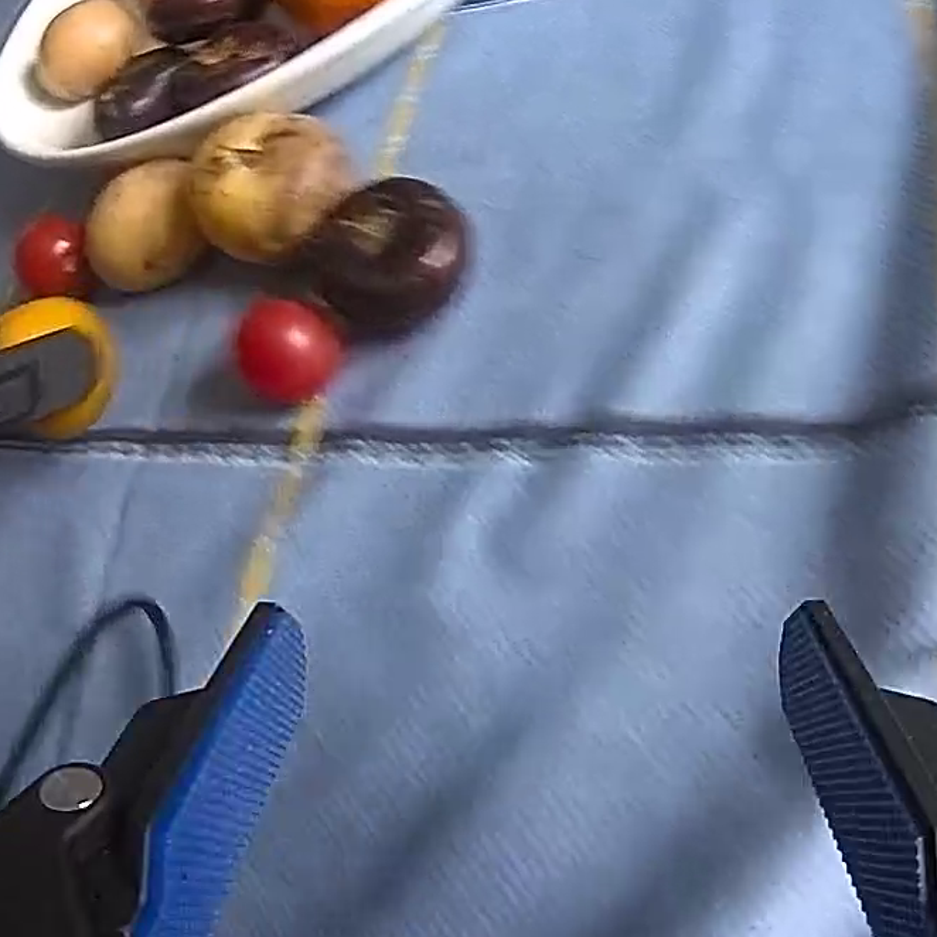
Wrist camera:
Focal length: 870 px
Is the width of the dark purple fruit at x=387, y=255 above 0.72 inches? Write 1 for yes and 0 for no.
1
